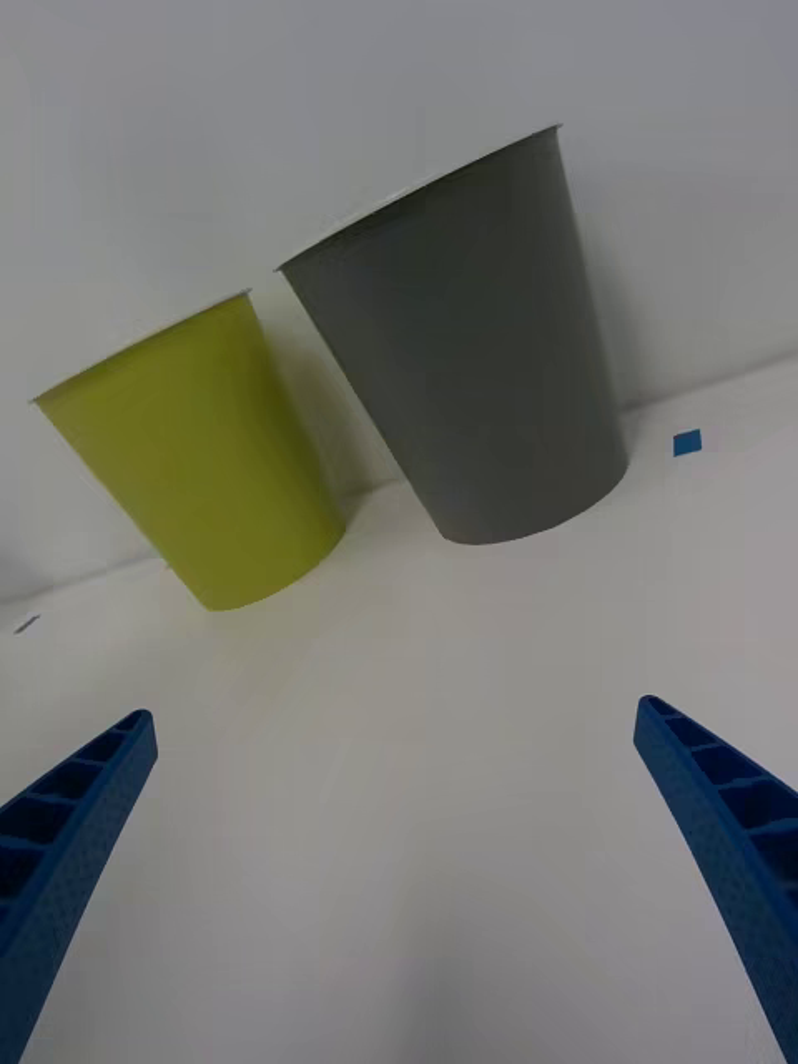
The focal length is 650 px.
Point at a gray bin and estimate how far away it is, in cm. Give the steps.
Pixel: (474, 330)
Endpoints: (414, 191), (576, 515)
Apparent span = sqrt((576 - 414)^2 + (515 - 191)^2) = 362 px
Real span: about 23.1 cm
Distance from the camera = focal length * real span / apparent span = 650 * 23.1 / 362 = 41.5 cm
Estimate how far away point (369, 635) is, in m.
0.43
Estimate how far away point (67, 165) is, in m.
0.59
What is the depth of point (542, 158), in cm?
37.7
